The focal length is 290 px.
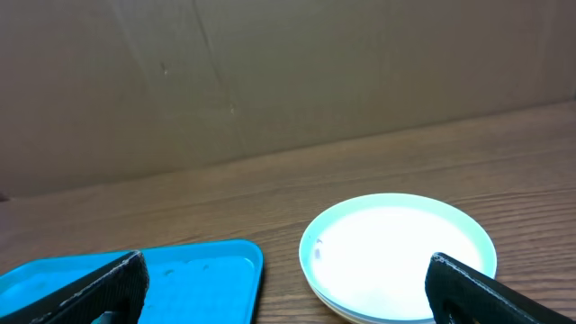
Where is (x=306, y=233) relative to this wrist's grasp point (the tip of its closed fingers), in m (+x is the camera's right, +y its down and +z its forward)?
(0.025, 0.050, 0.246)

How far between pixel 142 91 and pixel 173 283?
1.364 feet

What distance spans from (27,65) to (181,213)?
45.9 cm

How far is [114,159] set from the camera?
690 millimetres

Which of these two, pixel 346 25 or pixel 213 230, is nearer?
pixel 213 230

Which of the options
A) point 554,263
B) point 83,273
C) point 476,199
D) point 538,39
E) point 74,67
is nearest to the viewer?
point 554,263

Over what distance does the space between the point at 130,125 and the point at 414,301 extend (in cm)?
63.2

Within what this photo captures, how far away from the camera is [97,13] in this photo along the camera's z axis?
0.532 m

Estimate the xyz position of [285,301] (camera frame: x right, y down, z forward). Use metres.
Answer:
(0.000, 0.144, 0.299)

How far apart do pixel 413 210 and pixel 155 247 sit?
0.368m

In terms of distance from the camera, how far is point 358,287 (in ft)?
0.914

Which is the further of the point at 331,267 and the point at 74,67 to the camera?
the point at 74,67

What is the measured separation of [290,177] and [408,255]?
0.267 metres

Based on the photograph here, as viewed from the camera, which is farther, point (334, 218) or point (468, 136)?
point (468, 136)

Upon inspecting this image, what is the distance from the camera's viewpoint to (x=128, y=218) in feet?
1.761

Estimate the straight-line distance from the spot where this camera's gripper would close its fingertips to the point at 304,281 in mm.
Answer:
242

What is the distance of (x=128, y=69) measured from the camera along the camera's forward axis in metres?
0.581

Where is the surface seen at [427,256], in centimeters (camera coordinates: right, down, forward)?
(14.4, 9.6, 29.3)

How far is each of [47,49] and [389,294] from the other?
73.0 centimetres

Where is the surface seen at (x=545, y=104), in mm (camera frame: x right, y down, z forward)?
(497, -107, 552)

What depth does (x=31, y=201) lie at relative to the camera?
73.8 cm

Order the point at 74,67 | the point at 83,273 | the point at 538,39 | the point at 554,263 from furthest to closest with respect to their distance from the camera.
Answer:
1. the point at 74,67
2. the point at 538,39
3. the point at 83,273
4. the point at 554,263

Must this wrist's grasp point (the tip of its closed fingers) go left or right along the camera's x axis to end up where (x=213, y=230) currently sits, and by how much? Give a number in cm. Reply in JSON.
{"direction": "left", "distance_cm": 10.7}

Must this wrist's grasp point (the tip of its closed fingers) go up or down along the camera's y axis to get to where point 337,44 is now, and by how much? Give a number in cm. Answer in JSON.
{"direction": "up", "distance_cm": 24.6}

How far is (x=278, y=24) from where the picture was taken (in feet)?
1.708

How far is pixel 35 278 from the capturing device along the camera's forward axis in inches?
16.83

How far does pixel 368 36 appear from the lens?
1.700 feet
